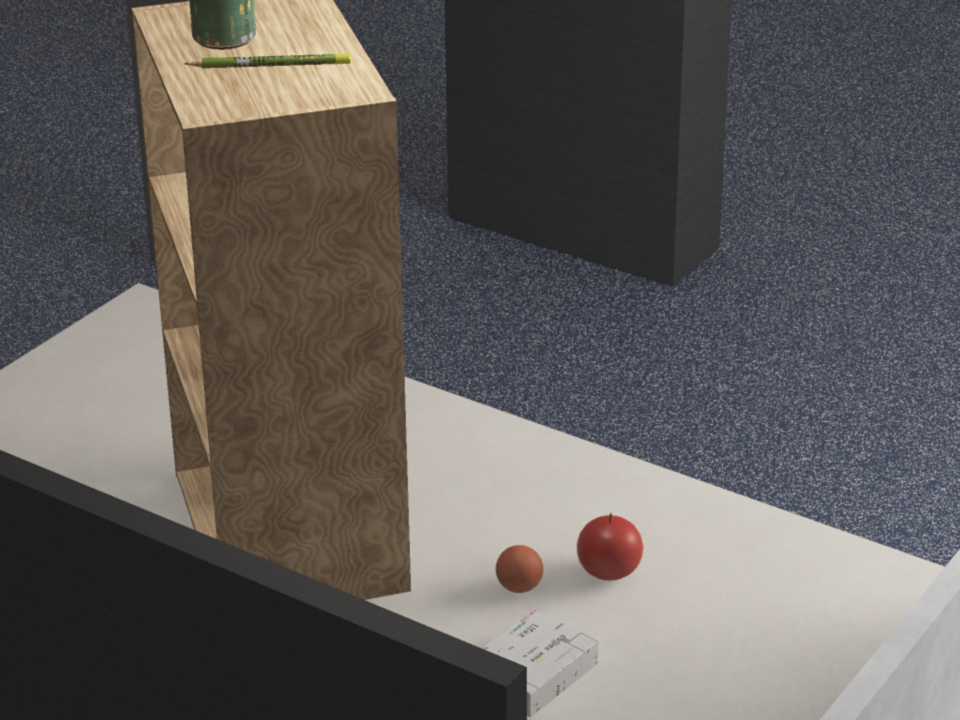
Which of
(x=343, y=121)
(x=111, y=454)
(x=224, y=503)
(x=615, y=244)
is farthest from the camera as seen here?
(x=615, y=244)

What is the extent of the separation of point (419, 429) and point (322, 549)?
0.994ft

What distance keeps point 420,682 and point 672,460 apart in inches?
93.09

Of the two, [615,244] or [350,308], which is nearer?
[350,308]

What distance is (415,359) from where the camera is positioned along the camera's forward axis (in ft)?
12.682

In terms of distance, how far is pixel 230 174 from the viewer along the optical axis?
1806 millimetres

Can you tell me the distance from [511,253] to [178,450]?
2014mm

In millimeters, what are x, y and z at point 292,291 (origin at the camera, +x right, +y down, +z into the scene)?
(-152, -56, 1876)

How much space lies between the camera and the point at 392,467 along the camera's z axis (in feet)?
6.538

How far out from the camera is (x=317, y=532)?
6.578 feet

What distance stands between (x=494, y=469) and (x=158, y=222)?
409mm

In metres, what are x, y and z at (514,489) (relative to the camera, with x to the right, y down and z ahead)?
(0.033, 0.123, 2.202)

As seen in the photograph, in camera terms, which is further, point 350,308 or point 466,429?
point 466,429

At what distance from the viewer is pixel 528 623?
1984mm

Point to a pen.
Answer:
(271, 61)

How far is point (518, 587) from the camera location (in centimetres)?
204.4

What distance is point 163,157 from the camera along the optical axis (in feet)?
6.726

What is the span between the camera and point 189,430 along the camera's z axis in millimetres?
2202
